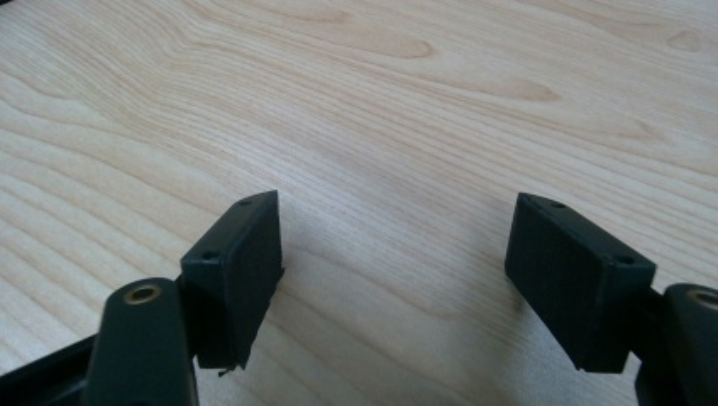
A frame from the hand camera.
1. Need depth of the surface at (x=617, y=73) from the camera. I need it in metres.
It's 0.143 metres away.
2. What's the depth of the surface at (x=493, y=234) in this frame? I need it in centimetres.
Somewhere near 11.0 centimetres.
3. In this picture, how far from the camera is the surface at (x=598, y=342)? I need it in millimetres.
Approximately 63 millimetres.
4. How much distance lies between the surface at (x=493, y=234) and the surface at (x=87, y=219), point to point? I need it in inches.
4.9 inches
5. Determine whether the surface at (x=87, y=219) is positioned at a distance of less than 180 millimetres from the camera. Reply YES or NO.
YES
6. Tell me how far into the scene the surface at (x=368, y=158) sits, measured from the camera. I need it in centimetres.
About 12.4 centimetres.
